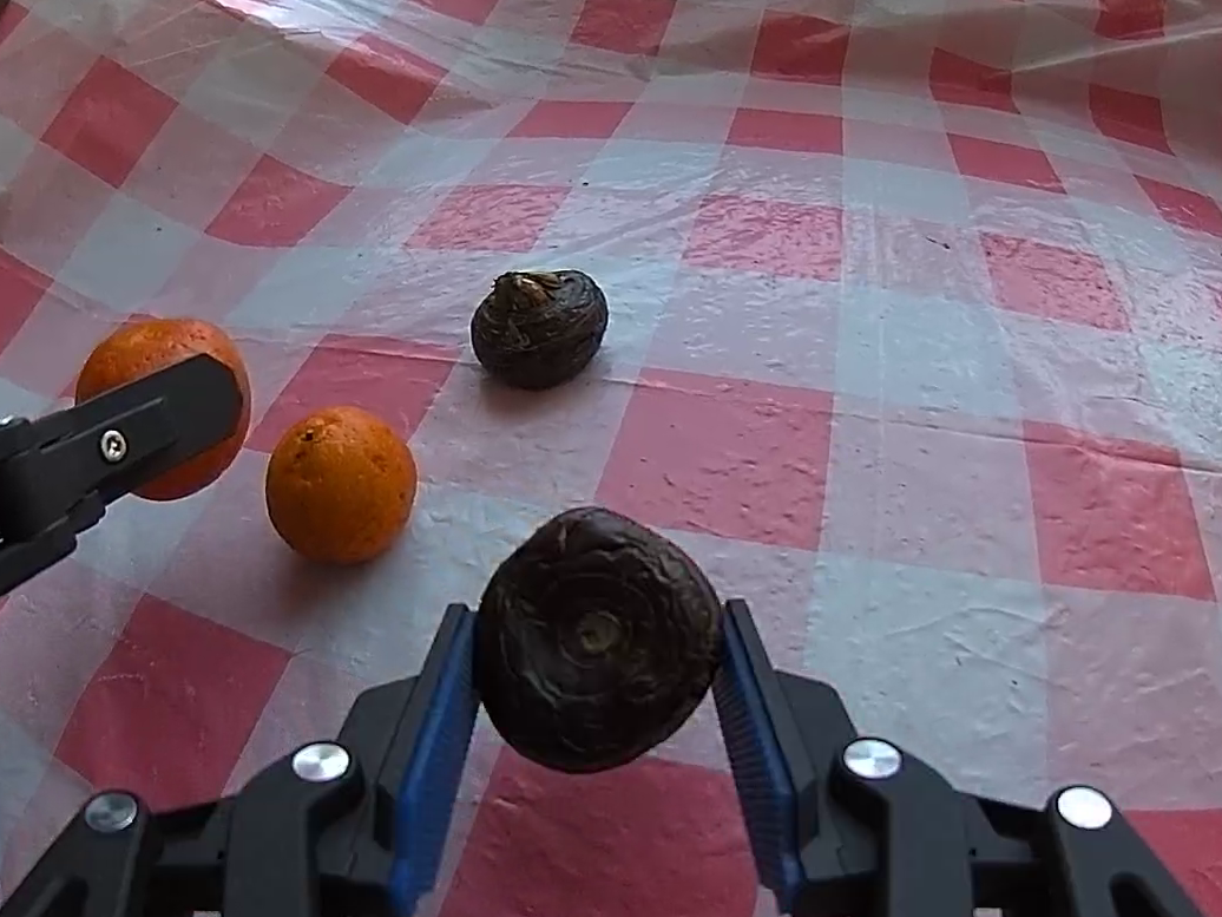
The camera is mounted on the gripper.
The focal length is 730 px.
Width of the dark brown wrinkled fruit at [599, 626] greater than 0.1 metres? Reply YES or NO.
NO
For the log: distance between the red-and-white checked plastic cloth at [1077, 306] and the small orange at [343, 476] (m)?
0.245
